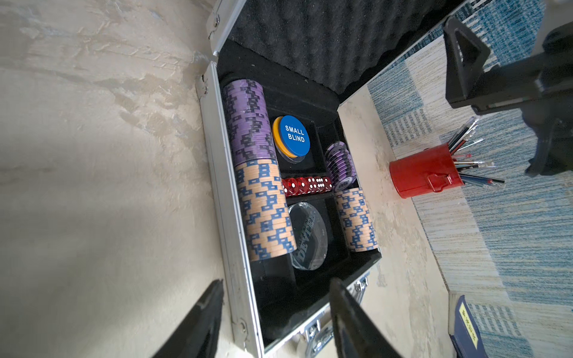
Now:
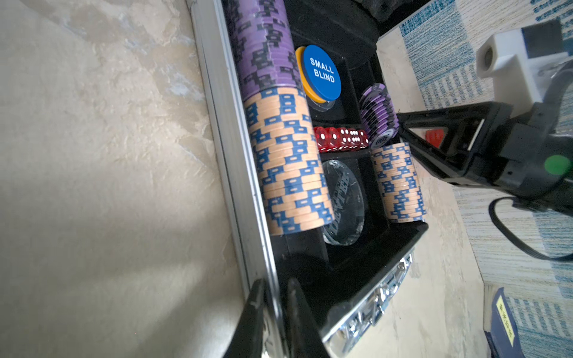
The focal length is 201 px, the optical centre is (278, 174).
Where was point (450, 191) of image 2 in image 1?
[414, 212]
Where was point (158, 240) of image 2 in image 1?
[196, 260]
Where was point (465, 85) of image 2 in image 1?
[418, 124]
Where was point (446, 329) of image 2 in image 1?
[411, 331]
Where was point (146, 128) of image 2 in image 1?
[186, 186]
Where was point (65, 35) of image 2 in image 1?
[141, 133]
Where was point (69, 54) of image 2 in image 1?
[143, 145]
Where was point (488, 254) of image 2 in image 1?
[450, 266]
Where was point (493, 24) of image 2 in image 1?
[433, 79]
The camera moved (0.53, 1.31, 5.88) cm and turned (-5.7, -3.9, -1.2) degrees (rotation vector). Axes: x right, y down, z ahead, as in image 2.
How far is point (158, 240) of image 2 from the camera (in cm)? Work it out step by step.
Same point in image 1: (196, 260)
Lens distortion: small
With the camera's turn undone = (196, 260) rotated by (5.7, 3.9, 1.2) degrees = (213, 234)
Disparity in x = 213 − 158 = 55 px
Pixels from centre = 213 − 278 = -65 px
Depth = (focal length × move right − pixels from centre × move ahead) / disparity = (201 × 0.53 − (-65) × 5.88) / 55 = (106.53 − (-382.2)) / 55 = 488.73 / 55 = 8.9 cm
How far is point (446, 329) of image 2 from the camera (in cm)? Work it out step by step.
Same point in image 1: (411, 331)
Lens distortion: small, but non-square pixels can throw off triangulation
Depth ≈ 26.6 cm
